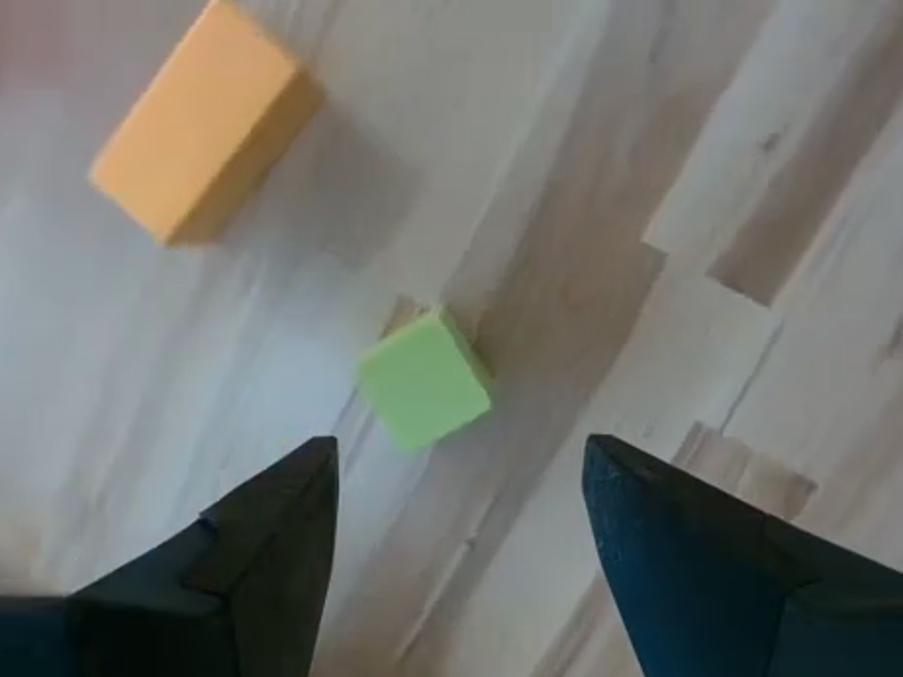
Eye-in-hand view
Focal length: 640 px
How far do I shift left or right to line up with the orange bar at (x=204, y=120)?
left 6.5 cm

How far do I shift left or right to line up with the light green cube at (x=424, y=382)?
left 0.7 cm

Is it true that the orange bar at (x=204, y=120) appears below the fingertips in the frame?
no

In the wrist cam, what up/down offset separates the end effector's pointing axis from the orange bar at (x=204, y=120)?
up 5.7 cm

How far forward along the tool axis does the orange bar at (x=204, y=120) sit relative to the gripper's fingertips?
about 8.1 cm

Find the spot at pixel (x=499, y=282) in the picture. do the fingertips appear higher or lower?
lower

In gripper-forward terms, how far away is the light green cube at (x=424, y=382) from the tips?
about 6.2 cm

